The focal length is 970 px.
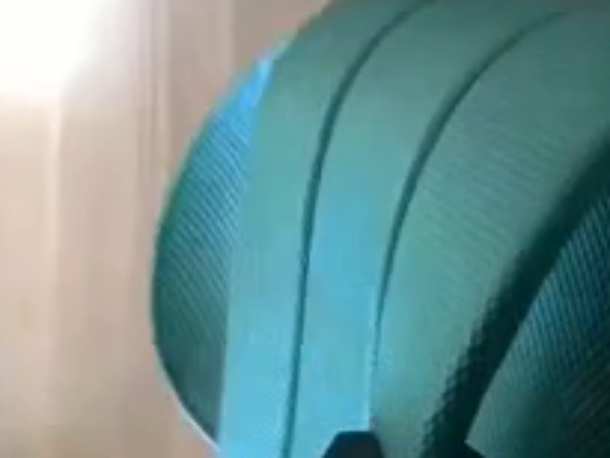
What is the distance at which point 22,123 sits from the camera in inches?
16.71

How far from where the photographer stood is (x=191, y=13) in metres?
0.37

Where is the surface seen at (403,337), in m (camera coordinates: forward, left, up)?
(0.096, -0.010, -0.011)

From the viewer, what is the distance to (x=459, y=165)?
0.10 m

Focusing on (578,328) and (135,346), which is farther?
(135,346)

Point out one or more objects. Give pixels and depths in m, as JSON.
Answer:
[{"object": "ridged strap", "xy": [397, 411], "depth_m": 0.095}]

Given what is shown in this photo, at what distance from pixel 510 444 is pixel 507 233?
0.05 m

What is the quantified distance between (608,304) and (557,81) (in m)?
0.04

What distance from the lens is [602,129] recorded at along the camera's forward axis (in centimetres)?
8.6

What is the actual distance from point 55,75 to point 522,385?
0.33 meters

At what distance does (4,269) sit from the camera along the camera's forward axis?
43.1cm

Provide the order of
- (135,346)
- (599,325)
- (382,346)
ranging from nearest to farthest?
(382,346) < (599,325) < (135,346)

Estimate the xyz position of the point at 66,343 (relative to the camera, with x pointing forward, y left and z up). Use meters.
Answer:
(0.406, 0.100, -0.049)

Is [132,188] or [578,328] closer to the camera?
[578,328]

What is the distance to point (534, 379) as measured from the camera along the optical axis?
123 millimetres

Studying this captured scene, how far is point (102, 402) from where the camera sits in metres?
0.39

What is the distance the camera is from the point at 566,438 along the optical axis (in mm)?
123
